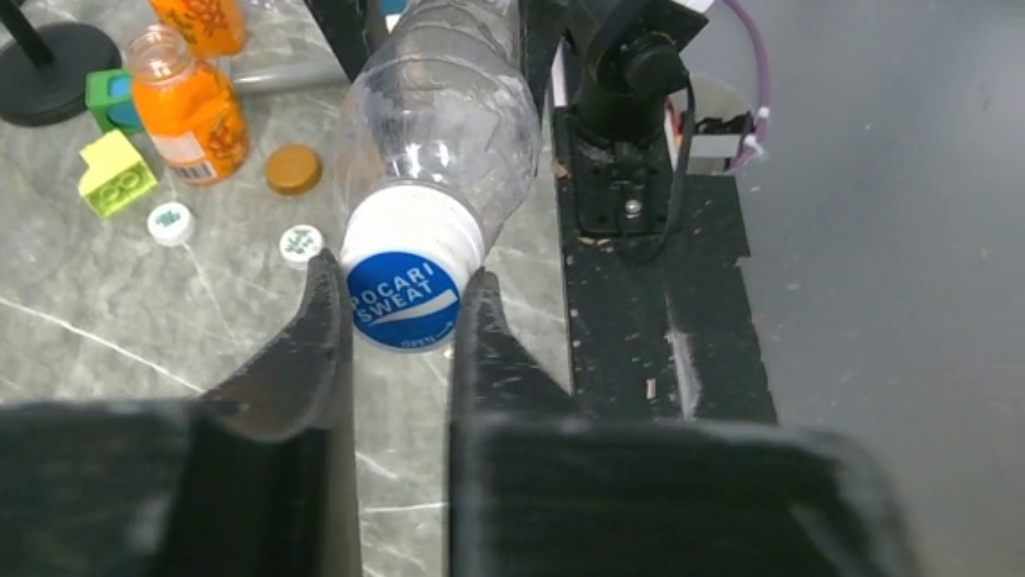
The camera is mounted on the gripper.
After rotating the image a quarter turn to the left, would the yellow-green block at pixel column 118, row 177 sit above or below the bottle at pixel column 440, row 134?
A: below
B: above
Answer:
A
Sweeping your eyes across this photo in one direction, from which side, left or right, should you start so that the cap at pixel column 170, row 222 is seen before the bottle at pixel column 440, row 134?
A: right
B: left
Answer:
B
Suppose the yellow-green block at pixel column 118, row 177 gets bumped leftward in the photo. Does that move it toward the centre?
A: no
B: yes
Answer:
A
